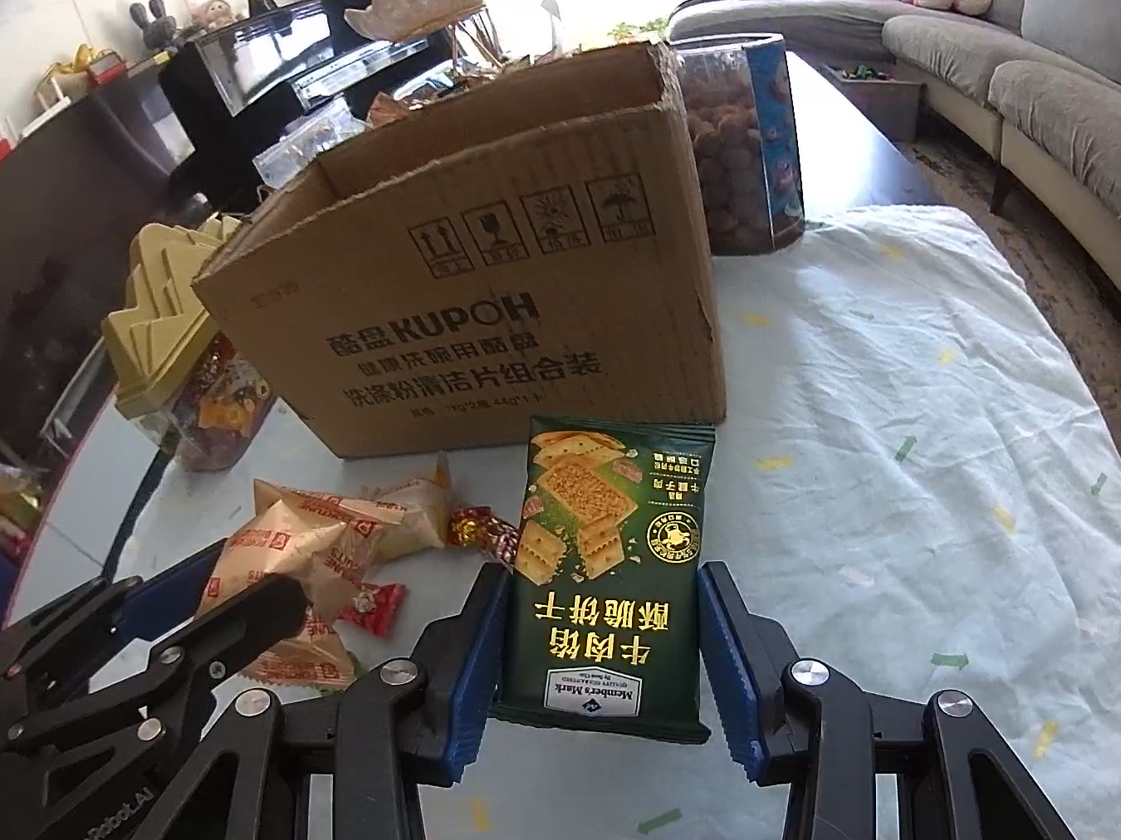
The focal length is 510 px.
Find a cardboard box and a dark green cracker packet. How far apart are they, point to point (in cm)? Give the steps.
Cardboard box: pixel (496, 256), depth ≈ 16.5 cm
Dark green cracker packet: pixel (602, 612), depth ≈ 10.2 cm
Difference in the image plane ≈ 10.5 cm
Depth difference = 16.5 − 10.2 = 6.3 cm
Total distance = √(difference in the image plane² + depth difference²) = √(10.5² + 6.3²) = 12.2 cm
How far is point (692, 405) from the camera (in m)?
0.222
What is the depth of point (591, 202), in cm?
14.5
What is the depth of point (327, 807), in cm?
15.8
